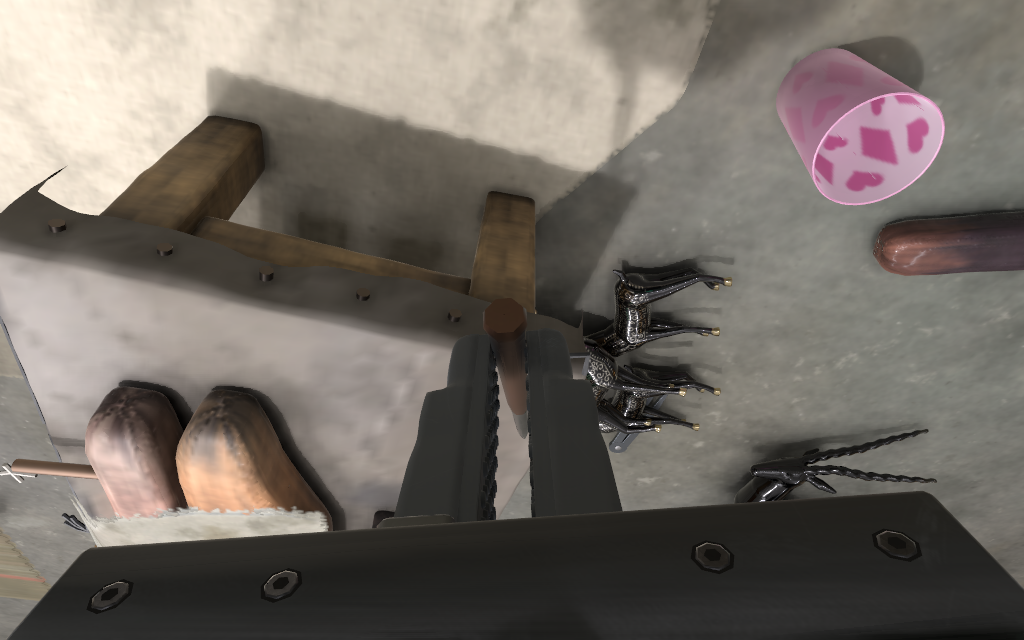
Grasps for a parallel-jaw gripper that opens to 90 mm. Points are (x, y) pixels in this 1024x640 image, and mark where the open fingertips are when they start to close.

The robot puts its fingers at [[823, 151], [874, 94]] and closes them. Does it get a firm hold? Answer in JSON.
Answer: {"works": false, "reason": "too_narrow"}

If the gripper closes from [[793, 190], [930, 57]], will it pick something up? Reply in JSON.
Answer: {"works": true}

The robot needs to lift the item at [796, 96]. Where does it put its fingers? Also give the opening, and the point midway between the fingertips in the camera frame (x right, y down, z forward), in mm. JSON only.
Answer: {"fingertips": [[786, 180], [929, 65]], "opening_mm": 84, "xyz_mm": [188, -106, 321]}

